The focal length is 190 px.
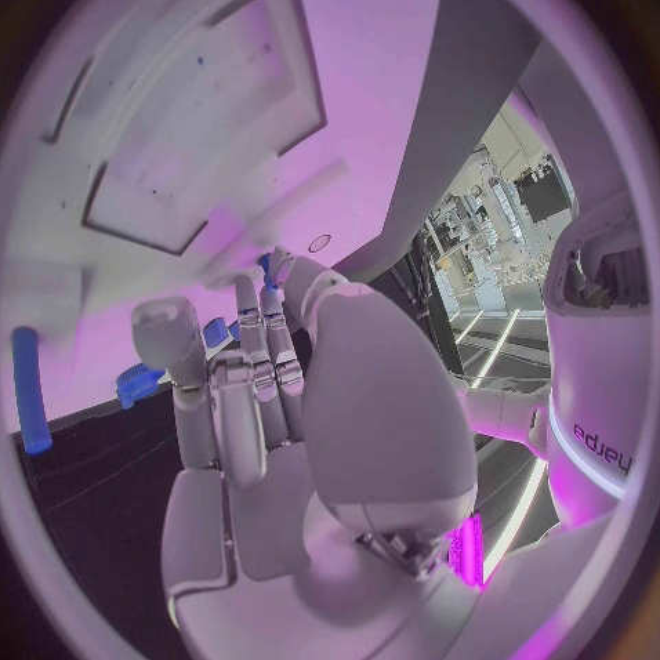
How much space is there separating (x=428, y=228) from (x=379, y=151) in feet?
10.16

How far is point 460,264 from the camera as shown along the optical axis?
9.090 feet

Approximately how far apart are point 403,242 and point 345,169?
35.0 centimetres

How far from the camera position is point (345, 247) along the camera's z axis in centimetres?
21.0

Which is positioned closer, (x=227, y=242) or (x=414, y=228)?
(x=227, y=242)

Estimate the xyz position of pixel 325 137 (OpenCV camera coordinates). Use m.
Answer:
(-0.002, -0.069, 0.067)

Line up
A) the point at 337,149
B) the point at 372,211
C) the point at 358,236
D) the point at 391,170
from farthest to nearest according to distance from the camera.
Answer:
the point at 358,236 > the point at 372,211 > the point at 391,170 > the point at 337,149

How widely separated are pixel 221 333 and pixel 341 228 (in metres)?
0.14

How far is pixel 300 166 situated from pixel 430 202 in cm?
24.6

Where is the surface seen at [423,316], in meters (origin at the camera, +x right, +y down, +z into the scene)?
(0.350, -0.039, 0.651)

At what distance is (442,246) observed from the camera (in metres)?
2.69

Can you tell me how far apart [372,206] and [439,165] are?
87 mm

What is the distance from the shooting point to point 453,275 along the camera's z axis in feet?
9.46

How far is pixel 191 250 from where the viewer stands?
0.08m

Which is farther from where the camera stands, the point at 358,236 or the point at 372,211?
the point at 358,236

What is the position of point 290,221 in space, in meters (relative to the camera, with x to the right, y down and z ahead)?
(-0.025, -0.055, 0.108)

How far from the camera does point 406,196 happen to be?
175mm

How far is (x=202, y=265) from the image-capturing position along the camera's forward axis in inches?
3.61

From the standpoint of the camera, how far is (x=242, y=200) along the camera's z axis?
0.07 m

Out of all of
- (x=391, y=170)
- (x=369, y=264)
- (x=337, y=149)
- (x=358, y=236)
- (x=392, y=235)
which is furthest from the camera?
(x=369, y=264)

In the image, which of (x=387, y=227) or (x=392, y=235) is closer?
(x=387, y=227)

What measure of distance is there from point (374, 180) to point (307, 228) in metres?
0.06

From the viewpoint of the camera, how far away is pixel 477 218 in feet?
7.50
